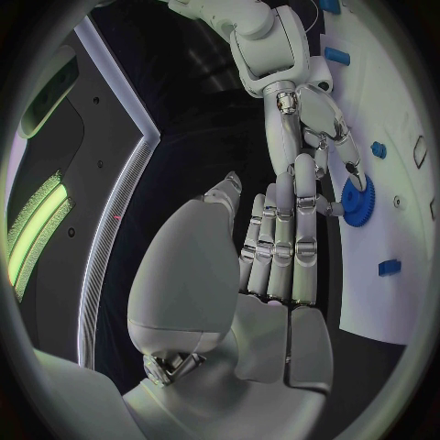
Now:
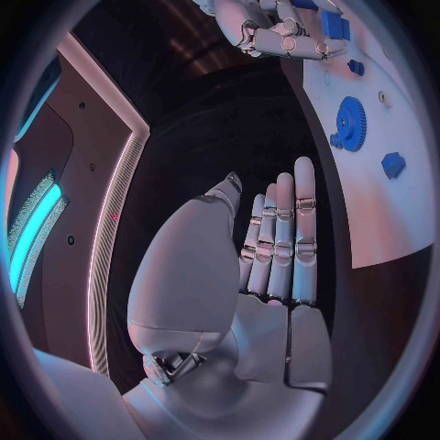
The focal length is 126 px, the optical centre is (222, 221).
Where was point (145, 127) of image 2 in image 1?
[156, 133]
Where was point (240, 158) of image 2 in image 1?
[247, 184]
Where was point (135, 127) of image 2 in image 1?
[146, 132]
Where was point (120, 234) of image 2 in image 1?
[121, 235]
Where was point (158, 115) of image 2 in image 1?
[169, 124]
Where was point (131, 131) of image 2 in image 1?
[142, 135]
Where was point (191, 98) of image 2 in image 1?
[204, 113]
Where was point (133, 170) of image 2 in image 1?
[140, 173]
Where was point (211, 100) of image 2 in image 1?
[223, 118]
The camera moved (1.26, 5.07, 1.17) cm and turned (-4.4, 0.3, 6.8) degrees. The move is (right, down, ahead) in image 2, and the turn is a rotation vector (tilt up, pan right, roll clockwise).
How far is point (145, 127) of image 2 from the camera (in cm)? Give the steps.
Same point in image 1: (156, 133)
Lens distortion: too large to triangulate
Depth by eye ≈ 117.3 cm
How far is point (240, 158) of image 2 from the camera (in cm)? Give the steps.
Same point in image 1: (247, 184)
Lens distortion: too large to triangulate
Depth by eye ≈ 70.4 cm
